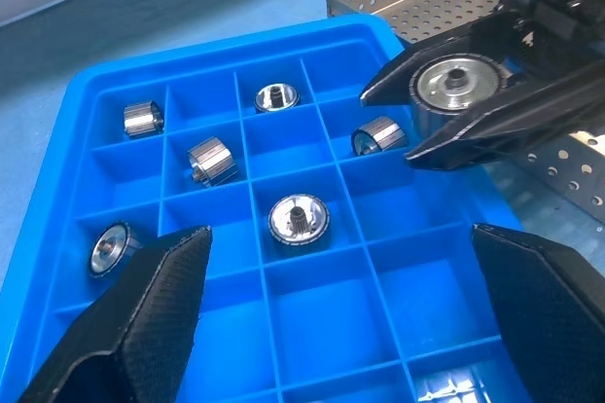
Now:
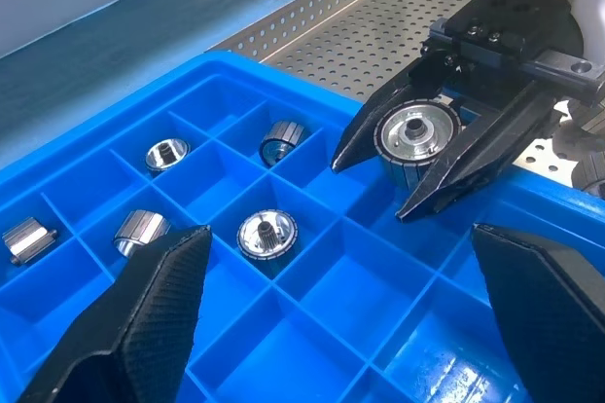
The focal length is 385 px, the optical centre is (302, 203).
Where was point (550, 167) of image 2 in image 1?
out of view
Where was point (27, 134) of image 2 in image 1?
[147, 47]
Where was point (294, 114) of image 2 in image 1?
hidden
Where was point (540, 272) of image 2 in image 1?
on the gripper
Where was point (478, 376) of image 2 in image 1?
hidden
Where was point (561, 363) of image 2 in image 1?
on the gripper
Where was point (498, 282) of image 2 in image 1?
on the gripper
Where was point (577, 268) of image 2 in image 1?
on the gripper
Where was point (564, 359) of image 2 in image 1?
on the gripper
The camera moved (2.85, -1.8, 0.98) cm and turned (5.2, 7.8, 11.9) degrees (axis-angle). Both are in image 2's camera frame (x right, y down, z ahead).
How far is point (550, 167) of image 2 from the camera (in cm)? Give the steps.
Same point in image 1: out of view, so can't triangulate
Depth ≈ 26.7 cm
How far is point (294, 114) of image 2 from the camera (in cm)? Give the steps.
Same point in image 1: hidden, so can't triangulate
Depth ≈ 26.1 cm
